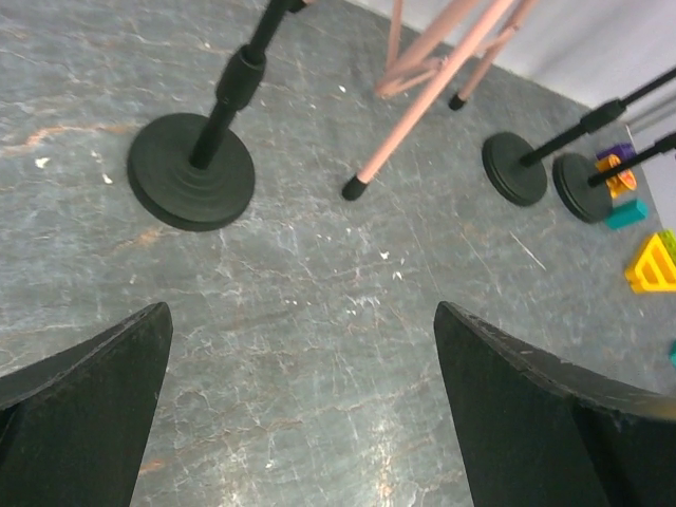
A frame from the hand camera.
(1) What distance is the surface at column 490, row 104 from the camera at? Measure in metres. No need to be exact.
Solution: Maybe 0.67 metres.
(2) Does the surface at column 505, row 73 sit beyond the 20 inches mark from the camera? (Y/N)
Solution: Y.
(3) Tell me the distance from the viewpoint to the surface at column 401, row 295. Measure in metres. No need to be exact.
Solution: Somewhere near 0.47 metres.
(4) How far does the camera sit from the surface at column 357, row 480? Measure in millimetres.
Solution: Its depth is about 375 millimetres.
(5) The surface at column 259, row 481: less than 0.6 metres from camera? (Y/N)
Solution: Y.
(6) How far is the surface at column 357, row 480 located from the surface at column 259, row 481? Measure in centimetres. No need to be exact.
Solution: Roughly 9 centimetres in a straight line.
